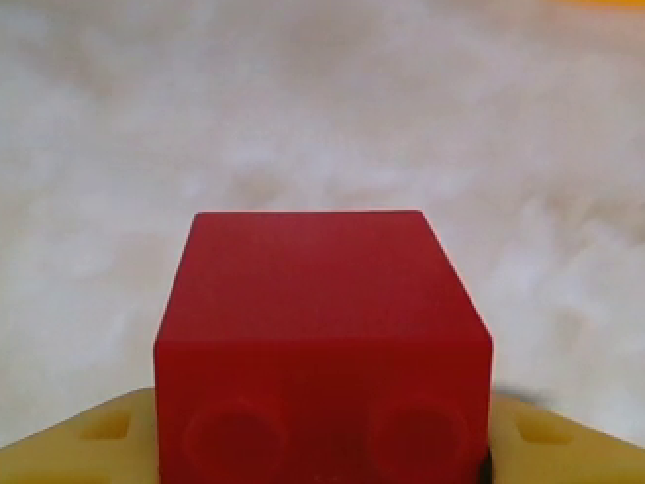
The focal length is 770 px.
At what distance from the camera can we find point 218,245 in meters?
0.092

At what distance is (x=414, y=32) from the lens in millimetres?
232

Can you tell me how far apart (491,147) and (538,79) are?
0.027 m

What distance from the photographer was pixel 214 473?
71 mm

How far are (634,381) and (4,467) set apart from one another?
0.224 meters

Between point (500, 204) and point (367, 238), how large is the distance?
0.154 metres

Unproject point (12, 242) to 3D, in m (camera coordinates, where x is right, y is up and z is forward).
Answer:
(-0.087, 0.000, 0.217)

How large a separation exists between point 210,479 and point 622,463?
0.127 feet

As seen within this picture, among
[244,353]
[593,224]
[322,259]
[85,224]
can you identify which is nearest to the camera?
[244,353]

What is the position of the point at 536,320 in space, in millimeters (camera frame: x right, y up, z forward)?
(67, -24, 247)

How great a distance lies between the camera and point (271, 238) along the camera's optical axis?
96mm

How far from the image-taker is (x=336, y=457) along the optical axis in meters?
0.072

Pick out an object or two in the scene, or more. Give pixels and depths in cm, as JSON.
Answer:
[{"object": "red brick", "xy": [322, 435], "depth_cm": 7.1}]

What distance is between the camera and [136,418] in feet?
0.283

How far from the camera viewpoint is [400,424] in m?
0.071

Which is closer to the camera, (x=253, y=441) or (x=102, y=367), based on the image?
(x=253, y=441)

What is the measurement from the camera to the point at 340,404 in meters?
0.071

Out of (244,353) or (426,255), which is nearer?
(244,353)
